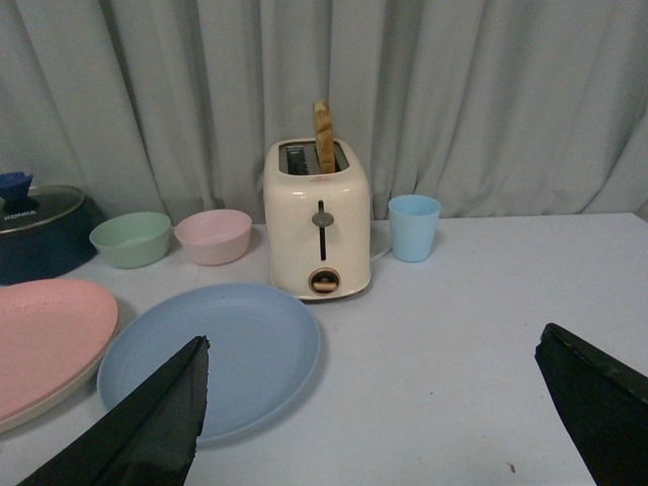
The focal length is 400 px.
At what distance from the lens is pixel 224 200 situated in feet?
2.26

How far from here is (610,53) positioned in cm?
57.3

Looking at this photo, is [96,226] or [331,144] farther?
[96,226]

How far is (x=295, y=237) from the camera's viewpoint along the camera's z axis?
0.48 meters

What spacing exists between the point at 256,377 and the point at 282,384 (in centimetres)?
3.1

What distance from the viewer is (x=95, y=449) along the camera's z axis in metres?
0.07

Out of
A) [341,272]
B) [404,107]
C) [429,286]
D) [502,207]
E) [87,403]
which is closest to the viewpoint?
[87,403]

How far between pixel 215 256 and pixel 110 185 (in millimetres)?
225

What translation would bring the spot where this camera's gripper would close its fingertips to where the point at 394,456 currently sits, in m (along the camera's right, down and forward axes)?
(0.053, 0.160, 0.251)

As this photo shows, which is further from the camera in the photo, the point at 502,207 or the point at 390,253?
the point at 502,207

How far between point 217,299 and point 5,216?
332 mm

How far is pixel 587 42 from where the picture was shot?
1.844ft

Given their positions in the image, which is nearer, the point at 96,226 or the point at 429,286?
the point at 429,286

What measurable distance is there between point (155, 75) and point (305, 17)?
23.0 centimetres

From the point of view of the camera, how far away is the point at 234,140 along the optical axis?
2.051 feet

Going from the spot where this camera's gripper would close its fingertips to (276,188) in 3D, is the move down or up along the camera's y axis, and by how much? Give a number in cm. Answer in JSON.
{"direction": "up", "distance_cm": 9.1}

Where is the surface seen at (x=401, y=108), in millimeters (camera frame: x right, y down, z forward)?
(118, -213, 615)

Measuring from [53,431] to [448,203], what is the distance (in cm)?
62.7

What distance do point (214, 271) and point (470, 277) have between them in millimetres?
375

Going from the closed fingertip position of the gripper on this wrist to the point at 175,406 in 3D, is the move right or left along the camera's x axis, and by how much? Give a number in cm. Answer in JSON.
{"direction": "left", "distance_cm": 3.8}

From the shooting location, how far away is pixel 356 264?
510mm

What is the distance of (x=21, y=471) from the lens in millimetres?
345

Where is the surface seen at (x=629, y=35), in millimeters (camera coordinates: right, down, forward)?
(428, -298, 562)

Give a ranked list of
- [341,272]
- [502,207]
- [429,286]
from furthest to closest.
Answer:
[502,207], [429,286], [341,272]

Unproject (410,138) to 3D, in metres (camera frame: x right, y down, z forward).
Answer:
(0.133, -0.170, 0.625)

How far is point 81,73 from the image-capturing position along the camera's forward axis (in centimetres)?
55.7

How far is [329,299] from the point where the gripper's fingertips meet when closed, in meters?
0.45
